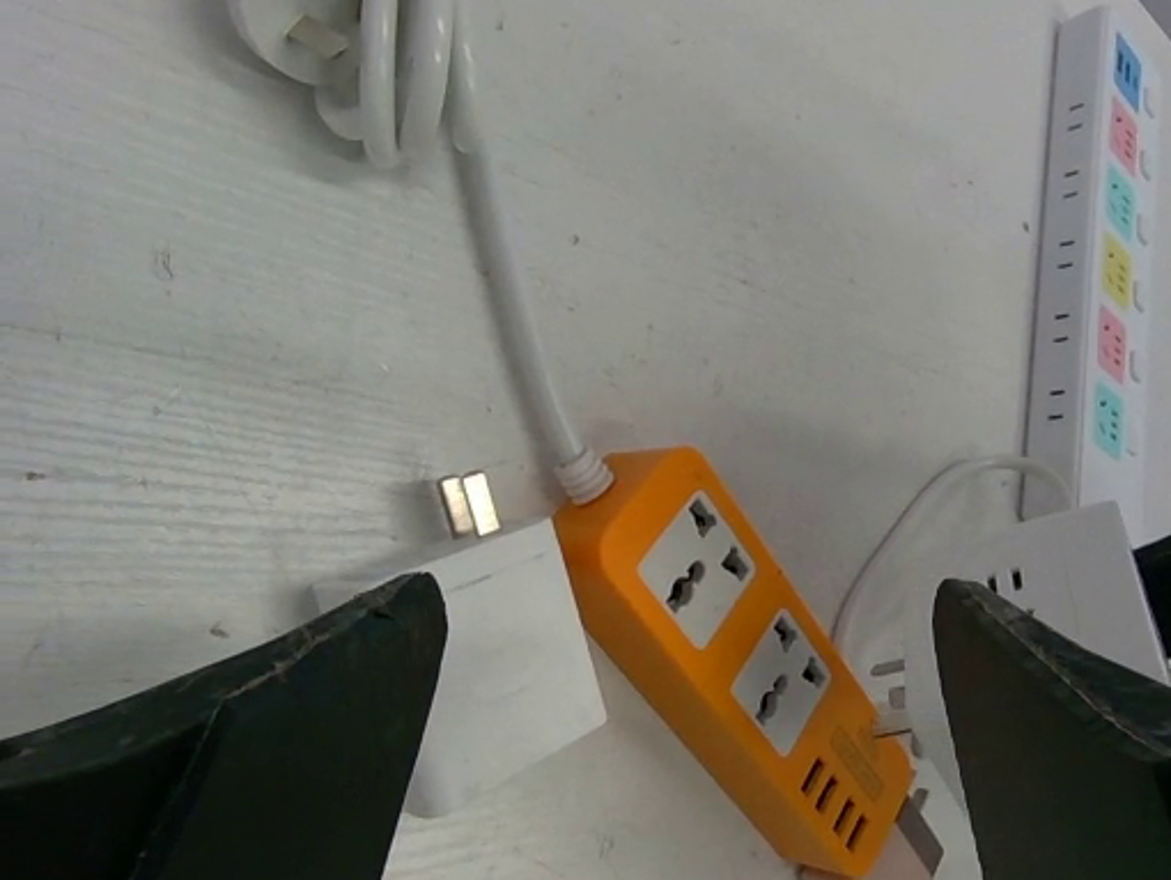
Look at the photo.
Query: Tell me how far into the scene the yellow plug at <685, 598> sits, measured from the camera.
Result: I'd say 25.6cm.
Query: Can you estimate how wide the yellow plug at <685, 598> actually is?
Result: roughly 5.5cm
